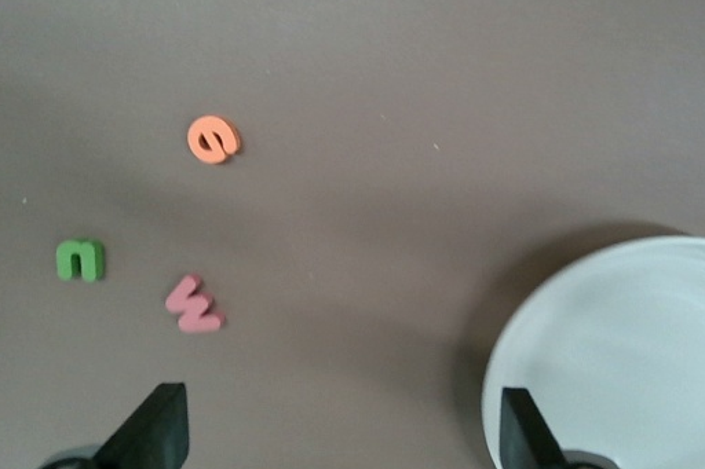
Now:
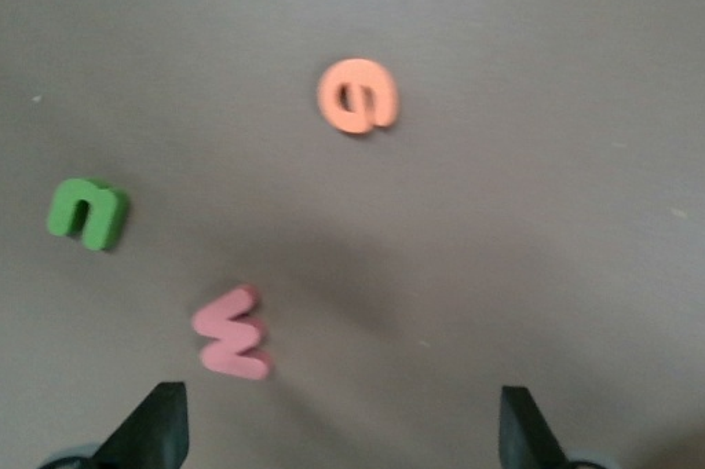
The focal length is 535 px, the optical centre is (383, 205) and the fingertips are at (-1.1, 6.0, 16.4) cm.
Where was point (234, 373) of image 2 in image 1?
[202, 330]
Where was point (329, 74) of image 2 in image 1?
[191, 131]
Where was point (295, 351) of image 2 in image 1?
[234, 304]
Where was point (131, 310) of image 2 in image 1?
[128, 311]
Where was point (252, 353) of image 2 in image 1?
[208, 313]
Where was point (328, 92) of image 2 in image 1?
[195, 142]
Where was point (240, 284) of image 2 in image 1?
[186, 273]
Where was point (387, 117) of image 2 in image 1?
[234, 146]
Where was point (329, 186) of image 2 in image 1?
[217, 198]
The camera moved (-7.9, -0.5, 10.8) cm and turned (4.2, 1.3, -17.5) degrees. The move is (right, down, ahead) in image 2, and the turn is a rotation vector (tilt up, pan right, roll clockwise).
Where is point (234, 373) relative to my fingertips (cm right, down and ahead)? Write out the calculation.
In image 1: (202, 330)
Lens distortion: small
Corrected for the turn = (202, 330) rotated by (-4.2, -1.3, 17.5) degrees = (149, 309)
Disparity in x = 149 - 234 = -85 px
Pixels from centre = 149 - 383 = -234 px
Depth = (focal length · move right - pixels from centre · move ahead) / disparity = (535 · (-7.9) - (-234) · 10.8) / (-85) = (-4226.5 - (-2527.2)) / (-85) = -1699.3 / (-85) = 20.0 cm
Right of the camera = (x - centre x) · depth / focal length = (234 - 383) · 20.0 / 535 = -5.6 cm
Down from the camera = (y - centre y) · depth / focal length = (373 - 205) · 20.0 / 535 = 6.3 cm
From the fingertips = (right, down, depth) - fingertips = (-5.6, 6.3, 20.0) - (-1.1, 6.0, 16.4) = (-4.5, 0.3, 3.6) cm
Would the fingertips close on that exact spot? no
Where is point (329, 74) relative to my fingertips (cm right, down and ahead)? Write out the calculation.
In image 1: (191, 131)
Lens distortion: small
Corrected for the turn = (191, 131) rotated by (-4.2, -1.3, 17.5) degrees = (205, 114)
Disparity in x = 205 - 329 = -124 px
Pixels from centre = 205 - 383 = -178 px
Depth = (focal length · move right - pixels from centre · move ahead) / disparity = (535 · (-7.9) - (-178) · 10.8) / (-124) = (-4226.5 - (-1922.4)) / (-124) = -2304.1 / (-124) = 18.6 cm
Right of the camera = (x - centre x) · depth / focal length = (329 - 383) · 18.6 / 535 = -1.9 cm
Down from the camera = (y - centre y) · depth / focal length = (74 - 205) · 18.6 / 535 = -4.6 cm
From the fingertips = (right, down, depth) - fingertips = (-1.9, -4.6, 18.6) - (-1.1, 6.0, 16.4) = (-0.8, -10.6, 2.2) cm
Would the fingertips close on that exact spot? no
